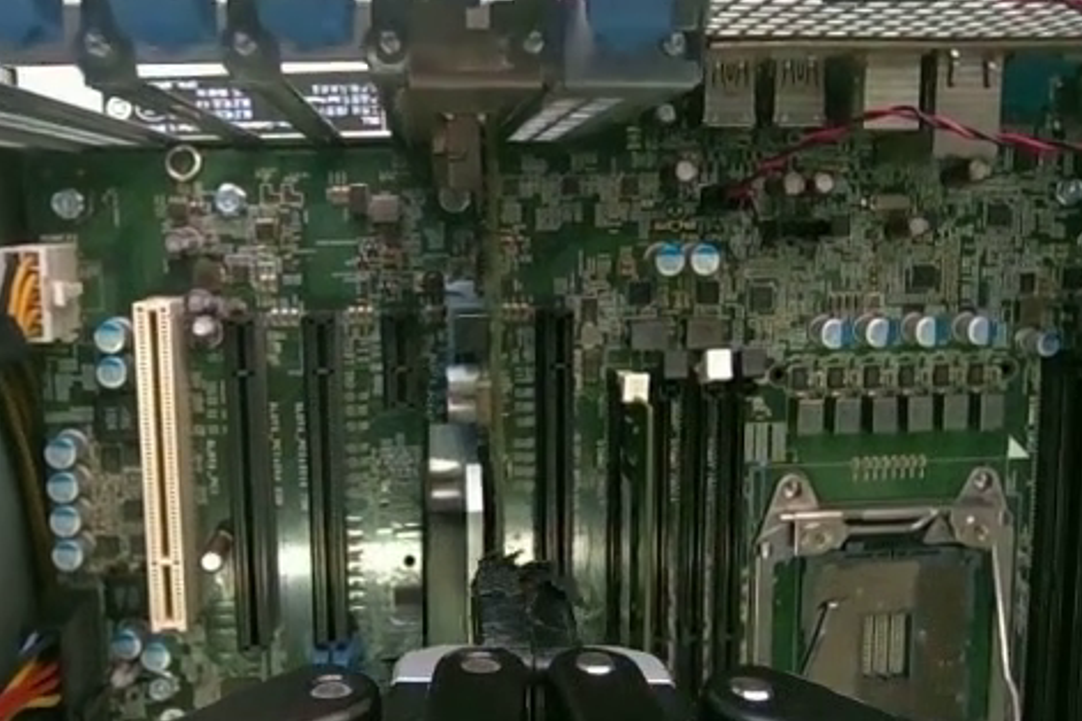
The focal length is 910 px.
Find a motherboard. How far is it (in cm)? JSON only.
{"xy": [710, 373], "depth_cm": 22.9}
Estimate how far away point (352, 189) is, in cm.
23.7
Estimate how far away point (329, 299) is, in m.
0.240
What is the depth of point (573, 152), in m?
0.239
